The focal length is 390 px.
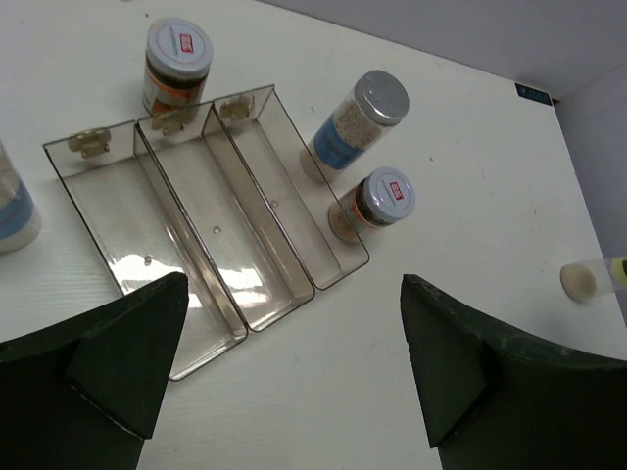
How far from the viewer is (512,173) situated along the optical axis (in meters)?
0.675

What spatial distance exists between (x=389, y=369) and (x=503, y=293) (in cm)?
24.1

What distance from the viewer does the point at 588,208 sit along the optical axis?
31.49 inches

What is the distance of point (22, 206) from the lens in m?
0.290

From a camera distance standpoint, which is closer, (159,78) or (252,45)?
(159,78)

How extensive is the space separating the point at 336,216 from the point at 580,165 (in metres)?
0.667

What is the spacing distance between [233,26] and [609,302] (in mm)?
775

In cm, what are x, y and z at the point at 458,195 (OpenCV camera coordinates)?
(23.9, -6.8, 60.0)

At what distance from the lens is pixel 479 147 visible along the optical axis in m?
0.658

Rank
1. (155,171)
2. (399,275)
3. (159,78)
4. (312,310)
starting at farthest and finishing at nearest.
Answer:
(399,275), (312,310), (155,171), (159,78)

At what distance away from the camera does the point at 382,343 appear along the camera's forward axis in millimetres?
465

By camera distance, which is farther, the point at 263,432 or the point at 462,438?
the point at 263,432

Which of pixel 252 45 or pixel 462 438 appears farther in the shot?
pixel 252 45

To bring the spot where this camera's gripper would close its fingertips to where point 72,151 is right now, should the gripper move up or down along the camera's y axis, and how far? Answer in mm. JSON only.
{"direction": "up", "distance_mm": 96}

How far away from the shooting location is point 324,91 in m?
0.547

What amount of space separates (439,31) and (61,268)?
0.648 meters

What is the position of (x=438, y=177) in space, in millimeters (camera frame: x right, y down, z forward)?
(204, -94, 592)

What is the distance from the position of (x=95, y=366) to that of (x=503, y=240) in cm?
63.8

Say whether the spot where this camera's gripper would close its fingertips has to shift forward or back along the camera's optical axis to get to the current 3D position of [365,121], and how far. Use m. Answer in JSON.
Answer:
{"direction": "forward", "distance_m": 0.229}

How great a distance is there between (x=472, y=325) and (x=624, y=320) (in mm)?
806

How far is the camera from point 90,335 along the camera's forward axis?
0.279ft

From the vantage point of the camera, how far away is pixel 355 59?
0.594m

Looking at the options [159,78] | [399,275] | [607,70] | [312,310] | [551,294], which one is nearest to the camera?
[159,78]

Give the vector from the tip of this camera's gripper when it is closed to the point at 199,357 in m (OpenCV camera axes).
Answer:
(-0.099, 0.100, 0.226)

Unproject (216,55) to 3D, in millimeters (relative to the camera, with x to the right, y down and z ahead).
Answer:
(-116, -235, 490)

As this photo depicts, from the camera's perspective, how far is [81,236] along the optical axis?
36.5cm

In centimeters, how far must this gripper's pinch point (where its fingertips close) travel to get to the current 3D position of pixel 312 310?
29.8
